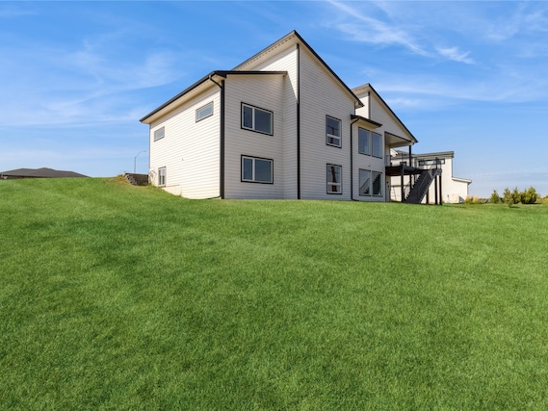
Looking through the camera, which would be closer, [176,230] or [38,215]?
[176,230]

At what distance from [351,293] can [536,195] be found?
3663 cm

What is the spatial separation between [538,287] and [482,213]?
7237 mm

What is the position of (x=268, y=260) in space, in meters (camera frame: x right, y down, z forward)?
(-0.11, 1.07, 6.04)

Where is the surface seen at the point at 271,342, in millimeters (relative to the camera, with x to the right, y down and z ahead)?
(-33, 1677, 3790)

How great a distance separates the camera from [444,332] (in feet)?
12.9

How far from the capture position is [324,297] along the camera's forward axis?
4.72 m

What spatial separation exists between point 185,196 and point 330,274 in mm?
13423

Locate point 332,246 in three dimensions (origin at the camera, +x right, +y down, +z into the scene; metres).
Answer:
(1.31, 0.92, 6.81)

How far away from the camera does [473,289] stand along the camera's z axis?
5.04 metres

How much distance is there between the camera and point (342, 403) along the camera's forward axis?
299cm

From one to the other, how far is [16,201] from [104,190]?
421 cm

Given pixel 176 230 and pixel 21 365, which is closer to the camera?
pixel 21 365

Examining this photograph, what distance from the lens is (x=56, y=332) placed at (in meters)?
4.09

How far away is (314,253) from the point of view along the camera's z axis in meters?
6.42

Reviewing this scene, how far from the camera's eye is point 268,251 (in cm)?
652

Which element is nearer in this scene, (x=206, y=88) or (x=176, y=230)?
(x=176, y=230)

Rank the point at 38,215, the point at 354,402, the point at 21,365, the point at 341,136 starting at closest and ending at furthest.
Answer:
the point at 354,402, the point at 21,365, the point at 38,215, the point at 341,136

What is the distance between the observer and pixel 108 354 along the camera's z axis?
3689 millimetres

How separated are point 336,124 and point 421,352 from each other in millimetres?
17470

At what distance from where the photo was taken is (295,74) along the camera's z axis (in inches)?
674

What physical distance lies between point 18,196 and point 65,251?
9.50 meters

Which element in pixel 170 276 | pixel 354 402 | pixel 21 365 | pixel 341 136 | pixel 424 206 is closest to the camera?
pixel 354 402
